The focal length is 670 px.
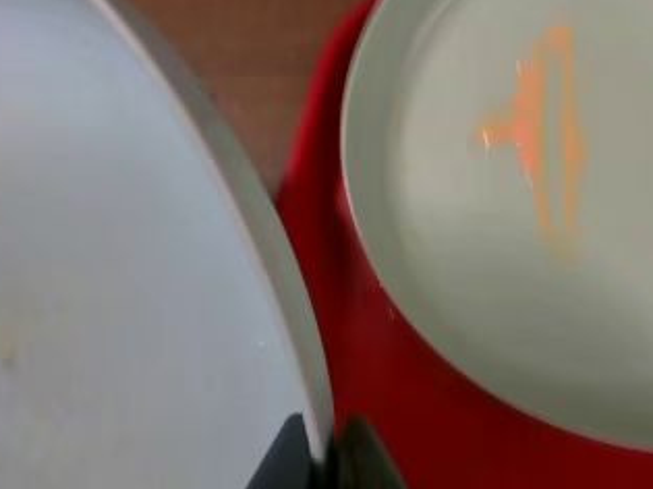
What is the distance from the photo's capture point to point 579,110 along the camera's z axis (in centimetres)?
22.0

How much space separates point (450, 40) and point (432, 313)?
9.6 centimetres

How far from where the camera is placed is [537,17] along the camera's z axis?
0.744ft

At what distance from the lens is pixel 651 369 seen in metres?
0.191

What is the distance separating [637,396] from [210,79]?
0.661 ft

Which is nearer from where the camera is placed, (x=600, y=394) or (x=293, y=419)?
(x=293, y=419)

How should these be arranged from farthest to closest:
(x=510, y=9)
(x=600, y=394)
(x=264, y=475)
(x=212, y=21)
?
(x=212, y=21) > (x=510, y=9) > (x=600, y=394) > (x=264, y=475)

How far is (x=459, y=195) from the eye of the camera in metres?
0.225

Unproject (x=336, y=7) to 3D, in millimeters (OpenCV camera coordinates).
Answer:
(4, -100, 277)

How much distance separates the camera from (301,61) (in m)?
0.273

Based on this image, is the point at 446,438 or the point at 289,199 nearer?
the point at 446,438

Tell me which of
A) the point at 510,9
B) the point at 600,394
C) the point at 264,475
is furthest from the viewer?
the point at 510,9

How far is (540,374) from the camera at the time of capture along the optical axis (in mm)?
198

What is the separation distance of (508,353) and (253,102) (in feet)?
0.467

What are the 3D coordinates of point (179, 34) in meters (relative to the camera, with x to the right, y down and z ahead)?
(-0.067, -0.096, 0.300)

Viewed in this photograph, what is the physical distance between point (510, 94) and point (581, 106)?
0.076 ft

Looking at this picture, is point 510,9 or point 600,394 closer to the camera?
point 600,394

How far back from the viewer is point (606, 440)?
18.3 centimetres

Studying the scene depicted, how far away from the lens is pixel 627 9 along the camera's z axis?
0.219 metres

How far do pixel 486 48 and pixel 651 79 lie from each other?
55mm

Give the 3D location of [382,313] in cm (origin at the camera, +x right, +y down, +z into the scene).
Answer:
(1.8, 2.3, 22.5)

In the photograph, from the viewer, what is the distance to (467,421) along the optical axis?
0.205m
